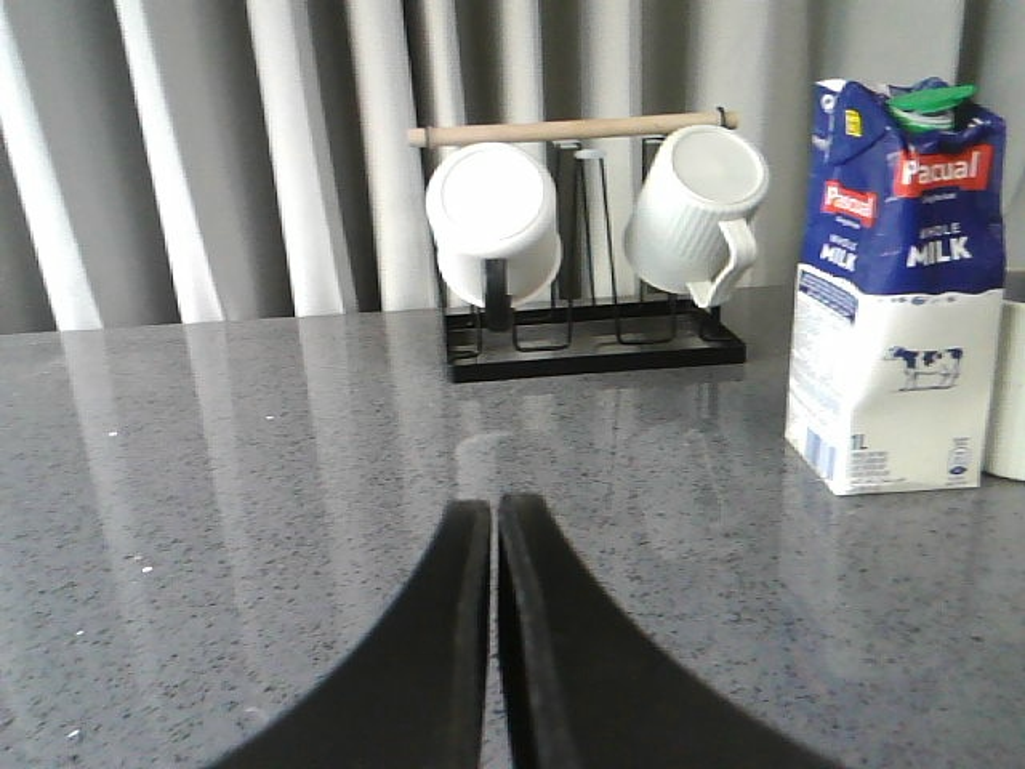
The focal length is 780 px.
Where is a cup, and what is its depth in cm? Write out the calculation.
Position in the image: (689, 244)
Edge pixels: (670, 293), (734, 133)
Apparent size = sqrt((734 - 670)^2 + (293 - 133)^2) = 172 px
True size: about 11.9 cm
Depth = focal length * true size / apparent size = 780 * 11.9 / 172 = 54.0 cm
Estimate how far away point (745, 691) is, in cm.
29.3
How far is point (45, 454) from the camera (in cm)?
50.2
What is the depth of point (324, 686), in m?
0.068
